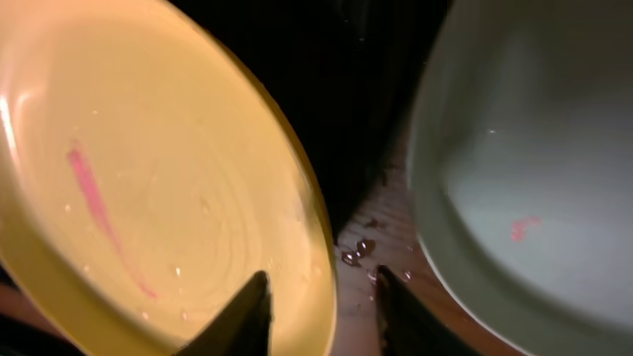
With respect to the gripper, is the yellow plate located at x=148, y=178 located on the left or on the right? Left for the yellow plate located at x=148, y=178.
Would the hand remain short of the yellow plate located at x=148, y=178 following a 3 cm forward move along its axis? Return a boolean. True
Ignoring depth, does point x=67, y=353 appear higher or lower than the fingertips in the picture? In the picture, point x=67, y=353 appears lower than the fingertips.
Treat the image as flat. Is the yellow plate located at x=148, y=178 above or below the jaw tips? The yellow plate located at x=148, y=178 appears above the jaw tips in the image.
